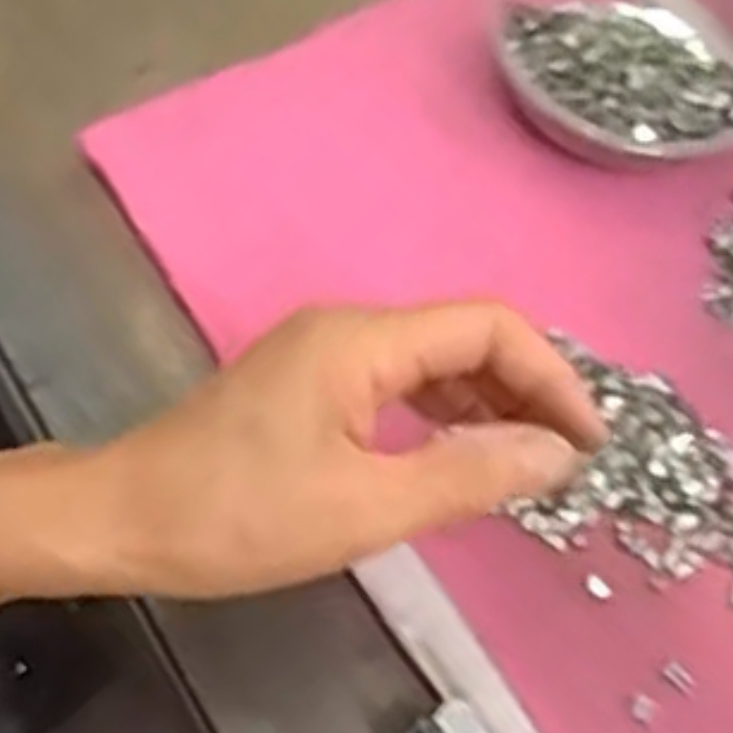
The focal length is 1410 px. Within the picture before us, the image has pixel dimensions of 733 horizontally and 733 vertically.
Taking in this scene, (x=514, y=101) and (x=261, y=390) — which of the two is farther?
(x=514, y=101)

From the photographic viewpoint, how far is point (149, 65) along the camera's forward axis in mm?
517

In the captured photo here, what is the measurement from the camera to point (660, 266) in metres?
0.490

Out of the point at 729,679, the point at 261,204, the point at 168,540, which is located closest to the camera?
the point at 168,540

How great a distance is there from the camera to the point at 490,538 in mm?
438

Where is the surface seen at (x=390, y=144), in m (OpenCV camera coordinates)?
(0.008, -0.079, 0.495)

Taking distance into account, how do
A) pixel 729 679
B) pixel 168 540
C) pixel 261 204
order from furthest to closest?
pixel 261 204, pixel 729 679, pixel 168 540

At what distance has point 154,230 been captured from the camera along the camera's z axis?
18.72 inches

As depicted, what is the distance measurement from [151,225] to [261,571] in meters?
0.169

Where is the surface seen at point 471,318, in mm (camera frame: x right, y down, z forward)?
(27, -12, 362)

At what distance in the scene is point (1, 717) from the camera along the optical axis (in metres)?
1.067

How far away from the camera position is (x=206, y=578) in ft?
1.130

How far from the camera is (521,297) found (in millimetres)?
489

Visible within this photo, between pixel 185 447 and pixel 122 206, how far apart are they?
156mm

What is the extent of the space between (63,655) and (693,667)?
0.730 m

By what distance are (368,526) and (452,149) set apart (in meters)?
0.192

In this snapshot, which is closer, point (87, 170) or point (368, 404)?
point (368, 404)

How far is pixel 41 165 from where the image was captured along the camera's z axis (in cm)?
49.2

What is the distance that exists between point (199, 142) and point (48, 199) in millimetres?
57

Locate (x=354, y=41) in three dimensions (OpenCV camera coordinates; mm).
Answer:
(-4, -118, 506)

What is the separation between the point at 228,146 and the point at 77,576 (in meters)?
0.195

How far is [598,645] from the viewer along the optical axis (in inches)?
17.08

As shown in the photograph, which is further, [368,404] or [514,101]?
[514,101]
